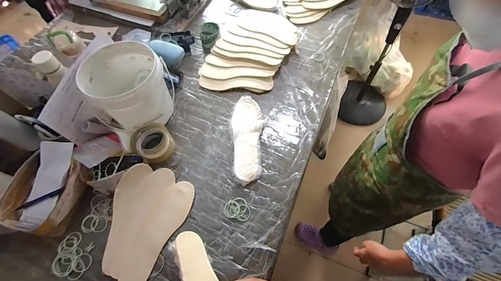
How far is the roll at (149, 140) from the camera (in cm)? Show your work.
Edge pixels: (130, 143), (175, 143)
Actual size parallel to the image plane ≈ 13.3 cm
Size in pixels = 175 - 130 = 45 px
Focal length ≈ 240 px
Distance = focal length · actual size / size in pixels = 240 · 13.3 / 45 = 70.9 cm
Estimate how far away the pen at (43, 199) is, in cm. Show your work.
Edge pixels: (15, 210), (64, 189)
Actual size parallel to the image plane ≈ 13.1 cm
Size in pixels = √((64 - 15)² + (210 - 189)²) = 53 px
Distance = focal length · actual size / size in pixels = 240 · 13.1 / 53 = 59.3 cm
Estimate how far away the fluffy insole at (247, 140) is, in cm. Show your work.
Edge pixels: (247, 95), (247, 184)
Actual size parallel to the image plane ≈ 27.1 cm
Size in pixels = 184 - 95 = 89 px
Distance = focal length · actual size / size in pixels = 240 · 27.1 / 89 = 73.1 cm
